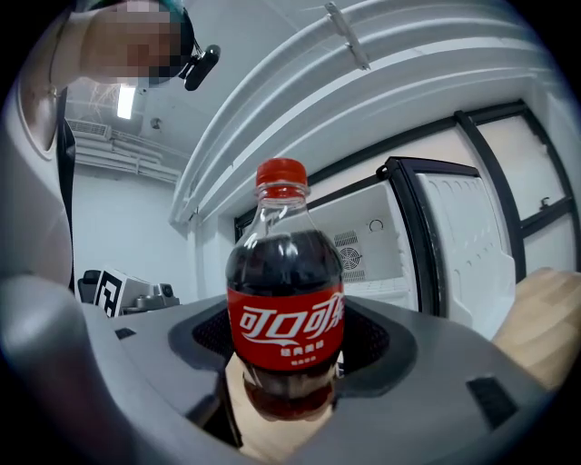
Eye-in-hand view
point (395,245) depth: 15 inches
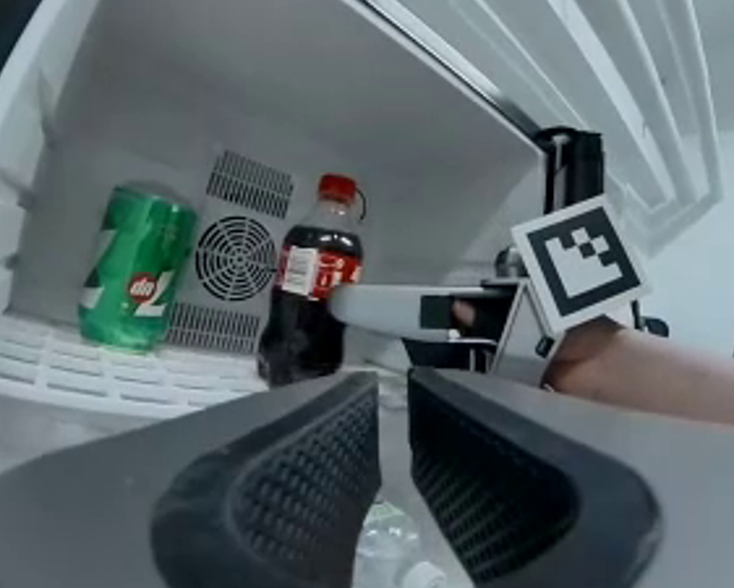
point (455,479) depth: 4 inches
